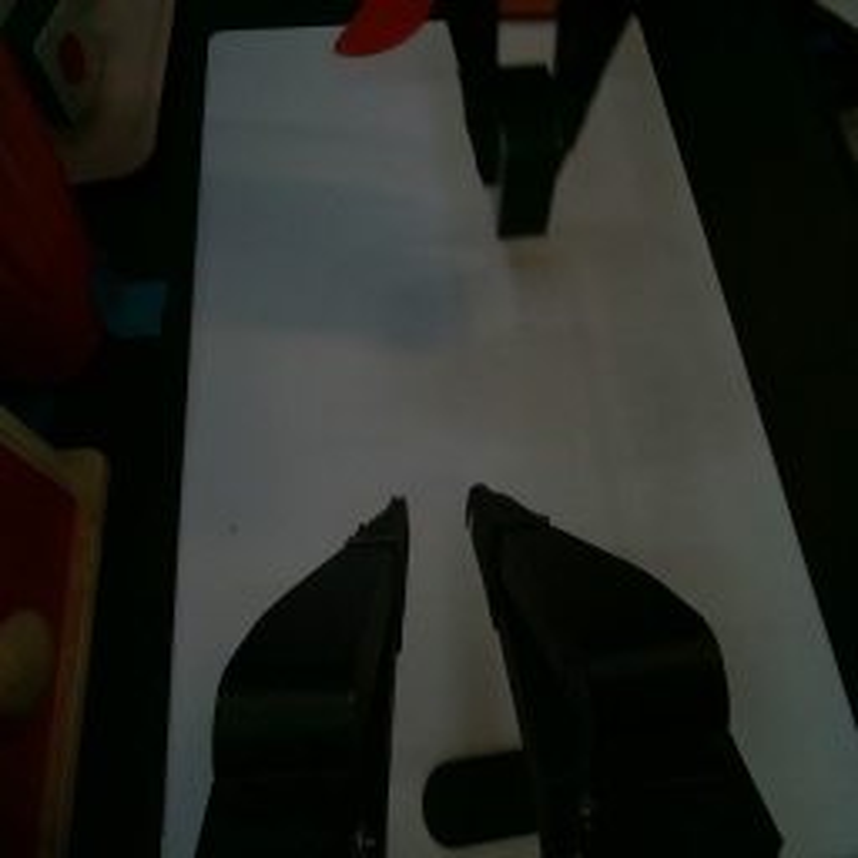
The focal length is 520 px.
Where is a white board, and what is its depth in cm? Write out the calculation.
Location: (363, 336)
Edge pixels: (189, 442), (765, 442)
Span in the image = 765 − 189 = 576 px
Real span ≈ 24.6 cm
Depth = focal length × real span / span in the image = 520 × 24.6 / 576 = 22.2 cm
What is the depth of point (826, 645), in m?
0.20
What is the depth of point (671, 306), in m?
0.24
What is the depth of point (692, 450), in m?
0.22
